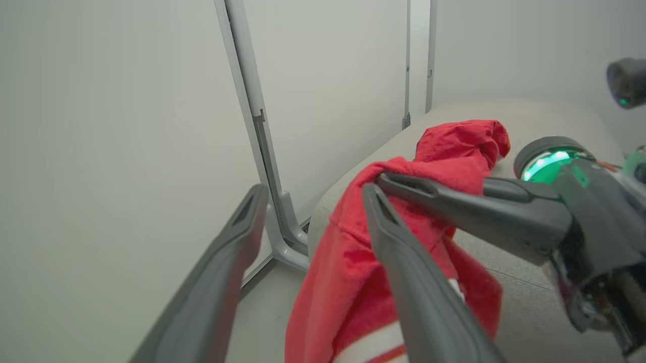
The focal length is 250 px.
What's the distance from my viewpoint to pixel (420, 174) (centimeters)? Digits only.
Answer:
13.2
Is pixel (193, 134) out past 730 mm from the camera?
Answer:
no
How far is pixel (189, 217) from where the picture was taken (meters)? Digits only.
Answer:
0.535
